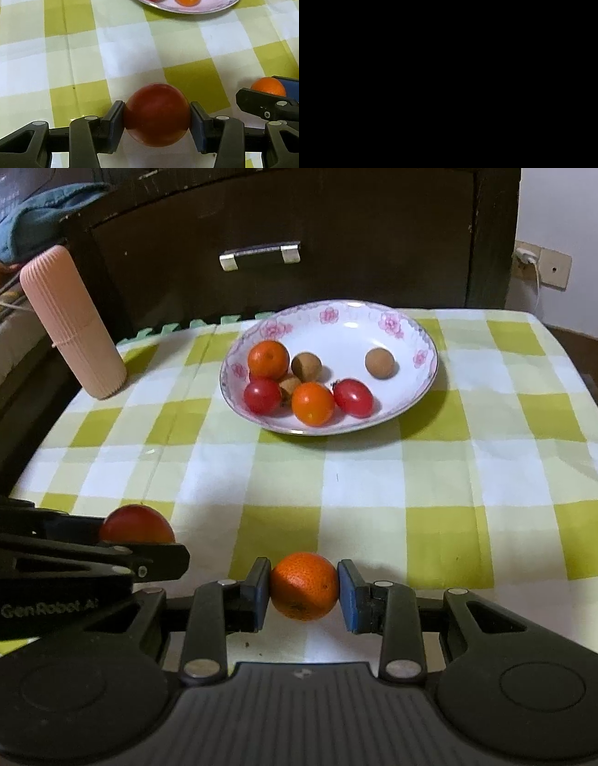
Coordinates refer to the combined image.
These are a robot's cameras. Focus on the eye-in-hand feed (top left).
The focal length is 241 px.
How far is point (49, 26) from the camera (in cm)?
23.6
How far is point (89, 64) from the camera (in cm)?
22.6
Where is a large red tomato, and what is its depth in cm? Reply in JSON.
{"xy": [157, 112], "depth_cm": 12.9}
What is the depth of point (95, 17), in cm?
25.2
